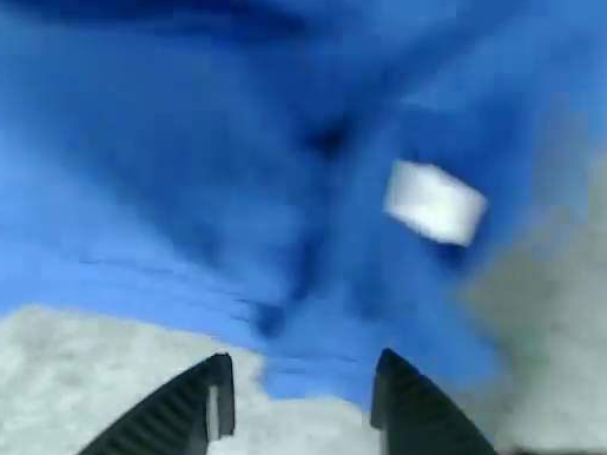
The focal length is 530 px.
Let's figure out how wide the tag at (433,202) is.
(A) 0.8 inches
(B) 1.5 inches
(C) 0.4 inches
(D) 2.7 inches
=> (A) 0.8 inches
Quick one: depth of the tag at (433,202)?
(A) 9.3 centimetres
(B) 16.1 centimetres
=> (B) 16.1 centimetres
